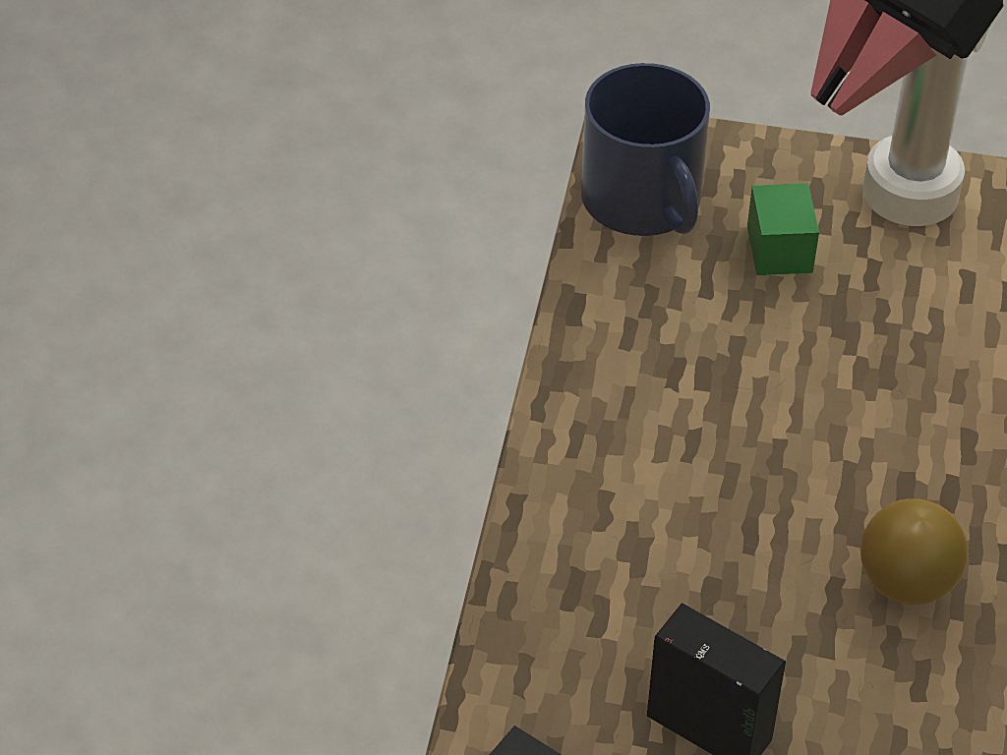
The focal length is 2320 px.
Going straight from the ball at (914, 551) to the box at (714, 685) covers 17 cm.
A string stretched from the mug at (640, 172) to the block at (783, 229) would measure 11 cm.
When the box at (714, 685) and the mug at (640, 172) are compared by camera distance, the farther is the mug.
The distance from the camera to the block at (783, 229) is 164 cm.
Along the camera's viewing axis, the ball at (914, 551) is 143 cm out.
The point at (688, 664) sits 135 cm from the camera.
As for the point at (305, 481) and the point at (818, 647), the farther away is the point at (305, 481).
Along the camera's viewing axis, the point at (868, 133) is 286 cm out.
